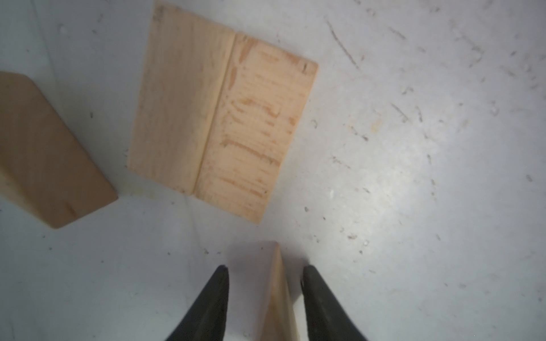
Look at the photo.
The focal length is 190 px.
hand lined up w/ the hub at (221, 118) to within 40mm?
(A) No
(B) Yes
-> (A)
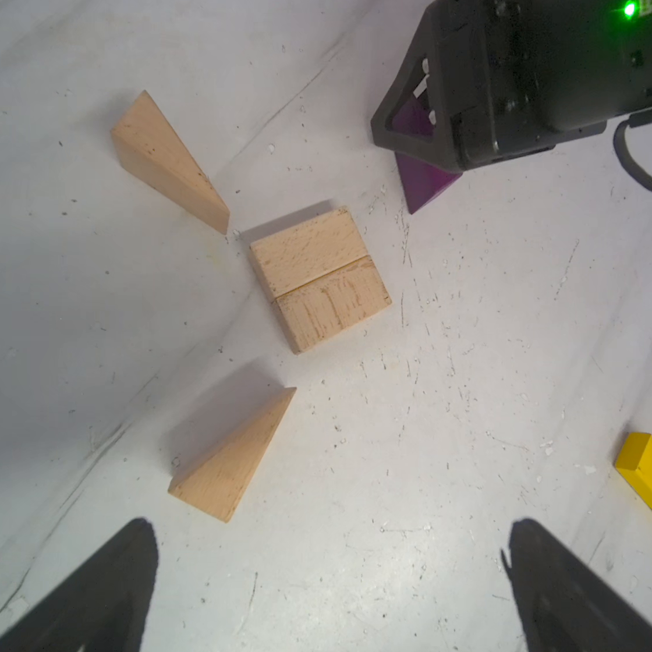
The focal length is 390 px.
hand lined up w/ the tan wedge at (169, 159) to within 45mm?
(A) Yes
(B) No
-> (B)
